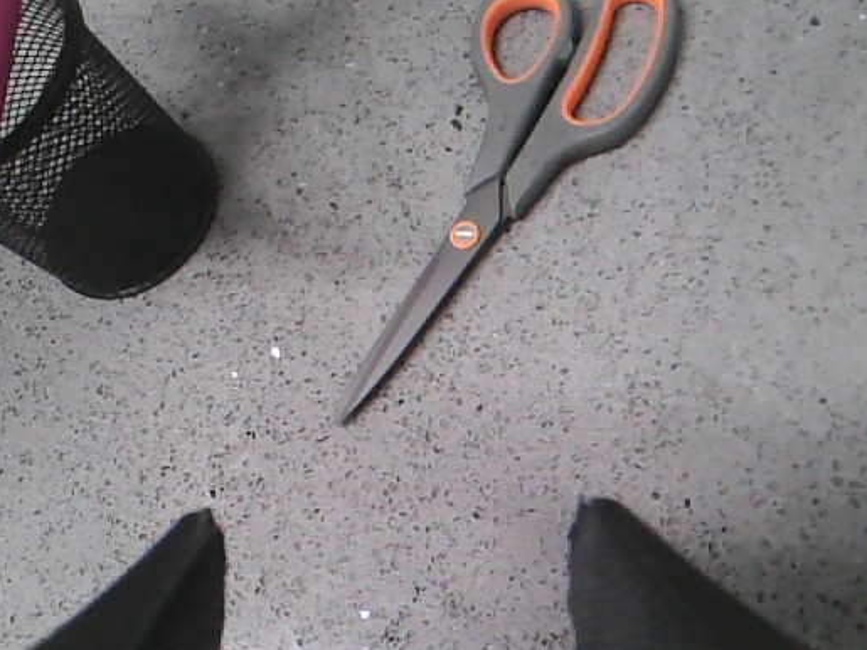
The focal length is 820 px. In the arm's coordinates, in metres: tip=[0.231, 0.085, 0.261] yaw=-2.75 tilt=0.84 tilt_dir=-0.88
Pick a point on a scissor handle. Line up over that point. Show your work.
Scissor handle: at (561, 140)
Going straight down, the gripper lands at: (567, 641)
Offset right in the picture ≈ 0.020 m
Offset up in the picture ≈ 0.164 m
Picture right, in the arm's axes = (cos(yaw), sin(yaw)) = (cos(-2.75), sin(-2.75)) = (-0.924, -0.382)
Picture up, in the arm's axes = (-sin(yaw), cos(yaw)) = (0.382, -0.924)
Move = offset right * picture right + offset up * picture up = 0.020 * (-0.924, -0.382) + 0.164 * (0.382, -0.924) = (0.044, -0.159) m
New position = tip + move = (0.231, 0.085) + (0.044, -0.159) = (0.275, -0.074) m
Length of the move = sqrt(0.044^2 + (-0.159)^2) = 0.165 m
Already lined up (within 0.02 m)? 0.165 >= 0.02, so no
